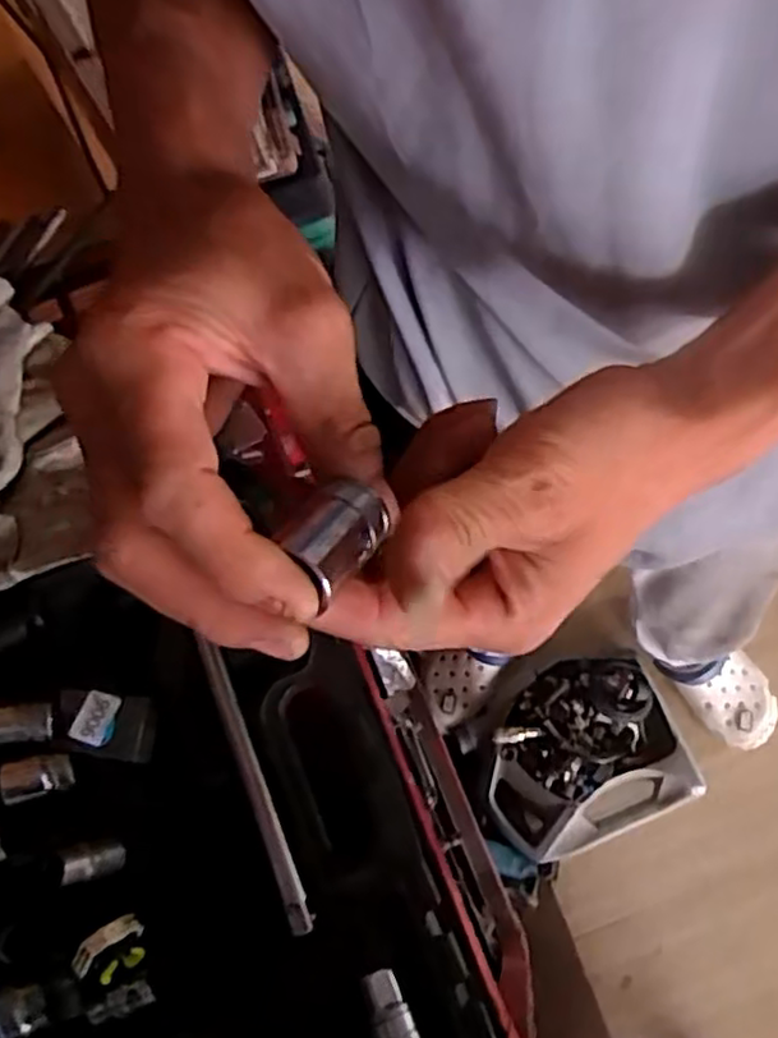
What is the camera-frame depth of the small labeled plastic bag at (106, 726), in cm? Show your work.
Opposite edges: (60, 726), (155, 726)
Real size parallel to the image plane ≈ 5.7 cm
Apparent size = 155 − 60 = 95 px
Focal length ≈ 840 px
Depth = focal length × real size ÷ apparent size = 840 × 5.7 ÷ 95 = 50.4 cm
